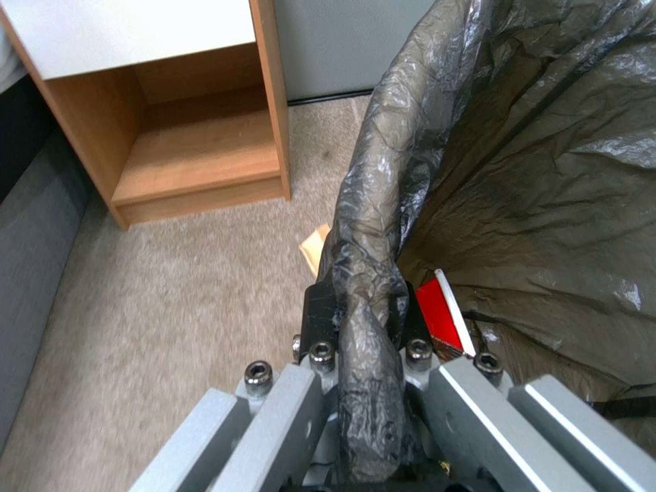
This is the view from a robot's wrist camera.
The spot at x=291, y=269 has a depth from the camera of 0.649 m.
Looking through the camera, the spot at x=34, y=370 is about 0.581 m away.
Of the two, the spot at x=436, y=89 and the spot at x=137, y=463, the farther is the spot at x=137, y=463.
